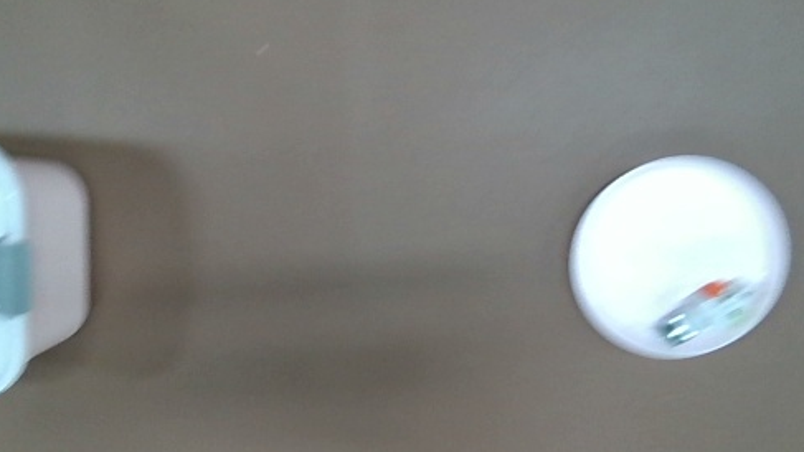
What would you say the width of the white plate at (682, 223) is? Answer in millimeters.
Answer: About 197 millimeters across.
